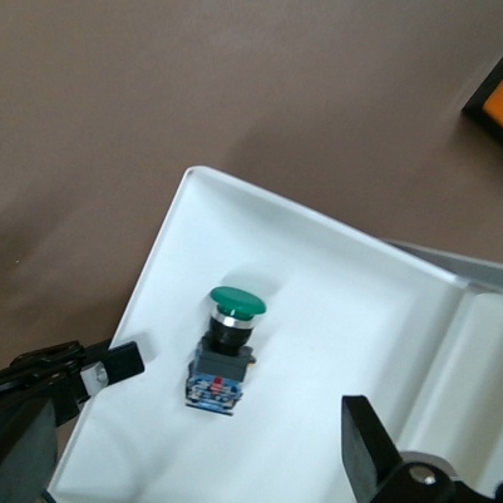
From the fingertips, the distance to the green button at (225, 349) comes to 157 mm.
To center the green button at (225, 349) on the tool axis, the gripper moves 9 mm right and 37 mm down.
